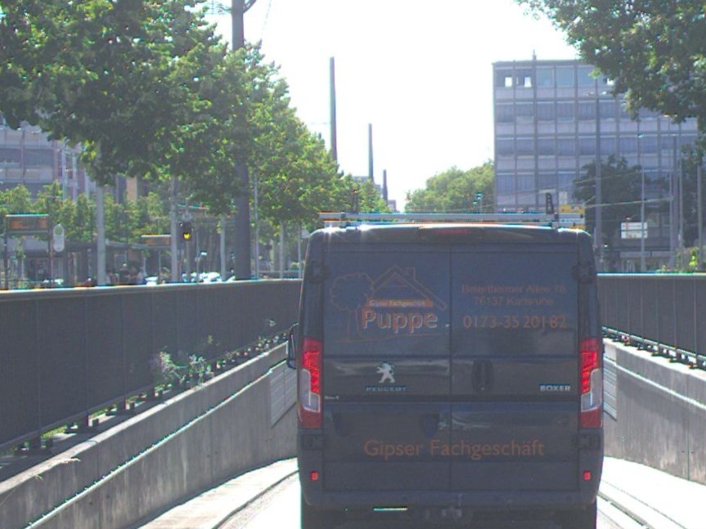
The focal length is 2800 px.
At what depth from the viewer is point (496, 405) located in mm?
17803

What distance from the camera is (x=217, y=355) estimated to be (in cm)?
2950

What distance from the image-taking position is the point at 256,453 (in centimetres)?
3131

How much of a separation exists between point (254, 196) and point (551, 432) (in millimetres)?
35999

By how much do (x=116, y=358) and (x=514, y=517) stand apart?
13.1ft

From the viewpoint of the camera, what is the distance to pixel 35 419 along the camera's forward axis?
16420 millimetres

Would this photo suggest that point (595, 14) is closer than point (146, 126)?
No

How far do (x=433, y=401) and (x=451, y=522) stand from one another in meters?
0.78

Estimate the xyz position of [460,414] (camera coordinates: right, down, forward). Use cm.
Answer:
(68, 95, 1784)

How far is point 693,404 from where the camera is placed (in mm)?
30683

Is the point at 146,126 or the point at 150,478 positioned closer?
the point at 150,478

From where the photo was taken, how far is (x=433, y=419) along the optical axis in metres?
17.8

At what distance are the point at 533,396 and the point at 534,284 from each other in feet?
2.33

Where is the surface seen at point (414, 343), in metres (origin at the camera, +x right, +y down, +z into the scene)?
(0.39, 0.50, 17.85)

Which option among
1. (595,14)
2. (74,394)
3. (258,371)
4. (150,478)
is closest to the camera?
(74,394)

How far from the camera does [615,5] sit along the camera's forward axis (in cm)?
7969

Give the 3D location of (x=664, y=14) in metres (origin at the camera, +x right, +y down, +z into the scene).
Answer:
(8.76, -6.99, 78.62)

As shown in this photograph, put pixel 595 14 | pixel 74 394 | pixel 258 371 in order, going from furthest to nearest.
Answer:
pixel 595 14
pixel 258 371
pixel 74 394

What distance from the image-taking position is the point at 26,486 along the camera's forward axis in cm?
1532

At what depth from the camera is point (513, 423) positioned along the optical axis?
58.3 ft

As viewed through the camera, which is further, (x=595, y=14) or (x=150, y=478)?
(x=595, y=14)

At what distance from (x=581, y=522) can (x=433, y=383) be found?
138 cm

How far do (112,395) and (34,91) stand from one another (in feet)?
13.6
